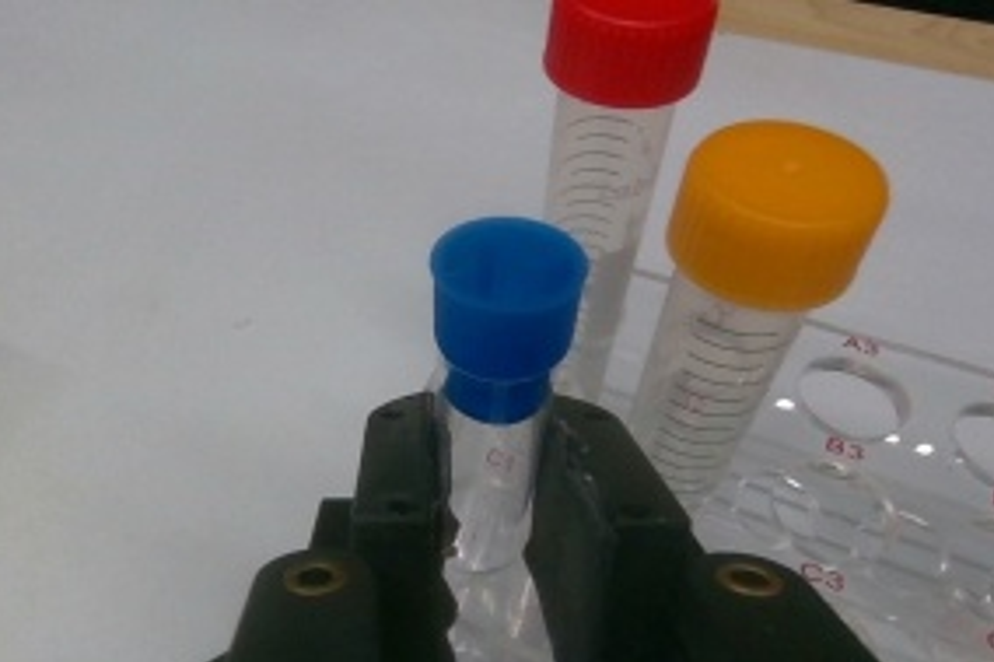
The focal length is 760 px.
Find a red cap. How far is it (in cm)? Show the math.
Pixel: (628, 43)
Opposite edges: (547, 54), (705, 54)
Span in pixels = 705 − 547 = 158 px
Physical span ≈ 2.0 cm
Depth = focal length × physical span / span in pixels = 760 × 2.0 / 158 = 9.6 cm
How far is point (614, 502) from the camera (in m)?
0.076
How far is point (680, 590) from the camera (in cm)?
7.2
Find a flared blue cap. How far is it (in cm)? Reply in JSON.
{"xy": [509, 264], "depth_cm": 6.7}
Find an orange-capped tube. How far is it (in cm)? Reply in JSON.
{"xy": [782, 201], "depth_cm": 7.8}
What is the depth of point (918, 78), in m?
0.310
